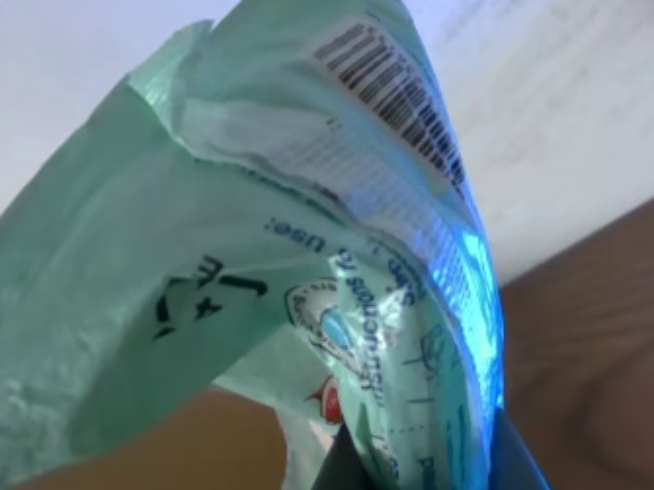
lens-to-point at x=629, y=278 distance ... 12.1 inches
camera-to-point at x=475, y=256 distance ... 3.3 inches
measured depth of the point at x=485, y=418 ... 2.9 inches
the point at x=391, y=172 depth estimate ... 3.1 inches
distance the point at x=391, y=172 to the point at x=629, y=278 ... 10.7 inches
